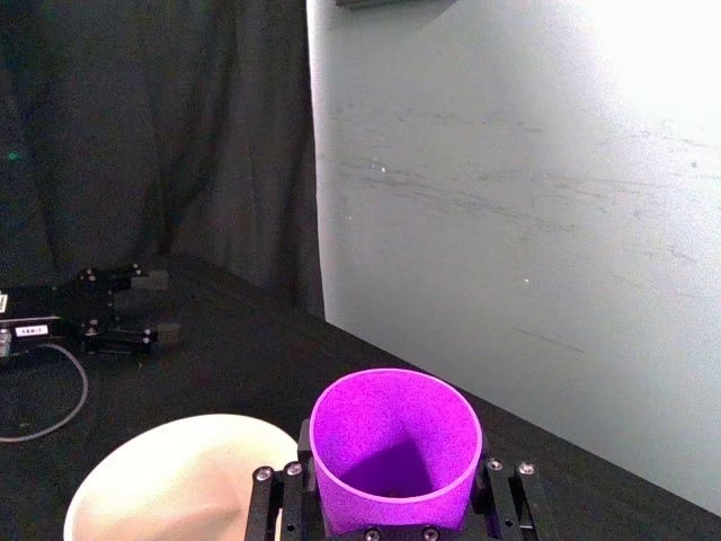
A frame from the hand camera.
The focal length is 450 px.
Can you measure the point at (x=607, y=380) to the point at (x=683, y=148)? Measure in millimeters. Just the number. 341
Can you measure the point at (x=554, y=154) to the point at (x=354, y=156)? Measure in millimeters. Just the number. 407
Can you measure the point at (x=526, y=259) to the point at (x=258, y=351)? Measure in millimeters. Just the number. 440
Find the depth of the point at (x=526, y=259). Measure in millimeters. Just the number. 710
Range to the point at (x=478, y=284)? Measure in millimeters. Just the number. 782
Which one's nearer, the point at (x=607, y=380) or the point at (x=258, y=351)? point at (x=258, y=351)
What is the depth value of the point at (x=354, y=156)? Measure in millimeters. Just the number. 917
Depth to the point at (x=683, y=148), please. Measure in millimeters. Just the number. 543
